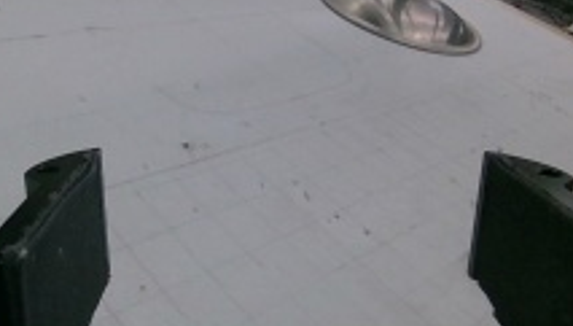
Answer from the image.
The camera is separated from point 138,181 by 23.7cm.
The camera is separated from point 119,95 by 28.6cm.
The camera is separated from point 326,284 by 22.3cm.
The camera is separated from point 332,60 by 39.5cm.
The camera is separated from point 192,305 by 19.5cm.
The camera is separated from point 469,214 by 29.2cm.
